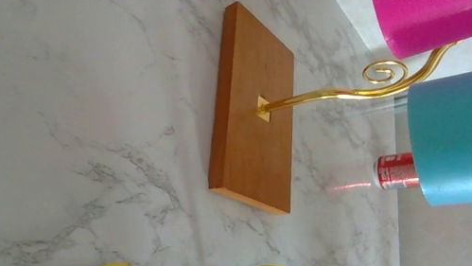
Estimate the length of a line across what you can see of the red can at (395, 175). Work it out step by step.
Actual size ≈ 6.3 cm
Edges: (394, 155), (397, 189)
Apparent size = √((397 - 394)² + (189 - 155)²) = 34 px
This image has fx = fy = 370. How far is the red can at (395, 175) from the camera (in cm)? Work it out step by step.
Depth = focal length · actual size / apparent size = 370 · 6.3 / 34 = 68.6 cm
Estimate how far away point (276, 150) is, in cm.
41.6
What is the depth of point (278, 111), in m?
0.431
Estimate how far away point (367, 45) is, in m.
0.781
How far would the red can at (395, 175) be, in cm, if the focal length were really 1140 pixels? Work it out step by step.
Depth = focal length · actual size / apparent size = 1140 · 6.3 / 34 = 211.2 cm
